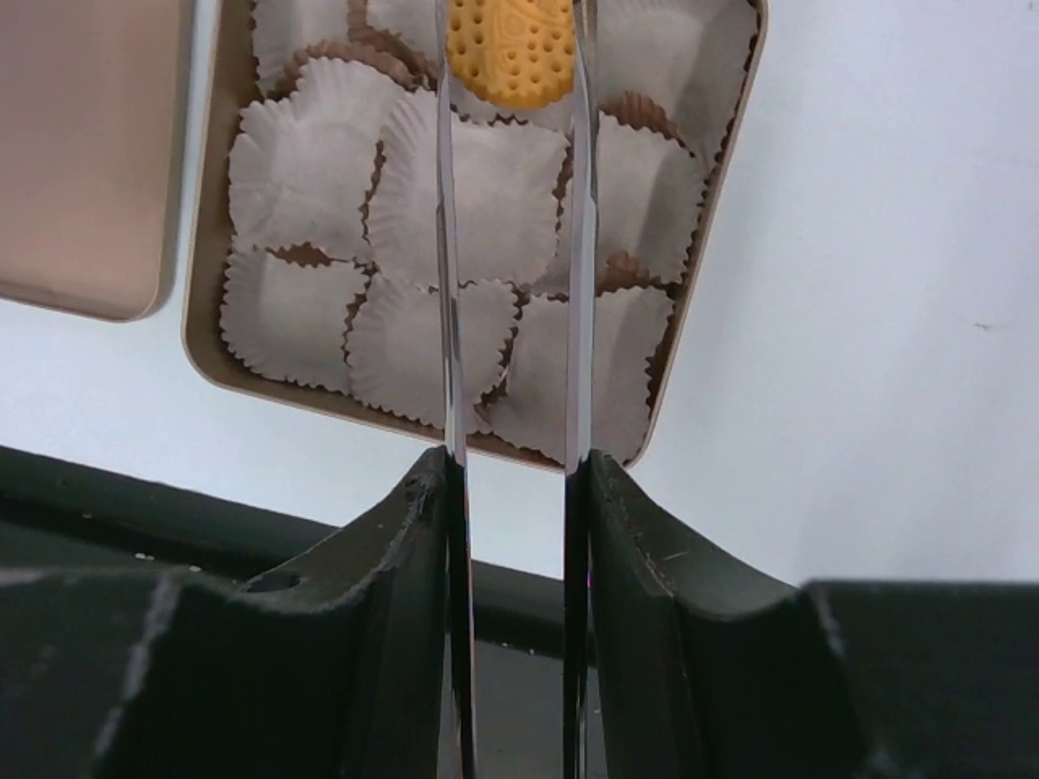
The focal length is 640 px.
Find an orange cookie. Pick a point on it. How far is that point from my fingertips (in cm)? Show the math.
Where the fingertips would meet: at (521, 465), depth ≈ 14.9 cm
Orange cookie: at (510, 47), depth ≈ 18.0 cm
Ahead = object depth − fingertip depth = 18.0 − 14.9 = 3.1 cm
Right of the fingertips ≈ -0.3 cm
Down from the fingertips ≈ -11.6 cm
Total distance = √(ahead² + right² + down²) = √(3.1² + (-0.3)² + (-11.6)²) = 12.0 cm
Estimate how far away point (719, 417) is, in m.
0.287
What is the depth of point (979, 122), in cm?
25.1
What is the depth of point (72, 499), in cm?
33.3
